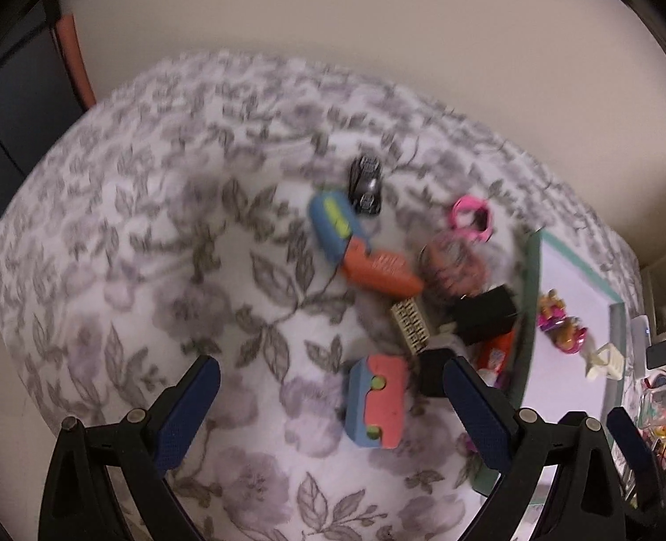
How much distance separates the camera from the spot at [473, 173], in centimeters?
31.3 centimeters
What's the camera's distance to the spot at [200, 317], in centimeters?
20.6 centimeters
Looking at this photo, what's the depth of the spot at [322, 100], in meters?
0.350 meters
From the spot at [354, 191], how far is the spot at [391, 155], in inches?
3.9 inches
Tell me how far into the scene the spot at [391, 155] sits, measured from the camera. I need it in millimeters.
309 millimeters
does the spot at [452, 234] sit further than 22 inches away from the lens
No
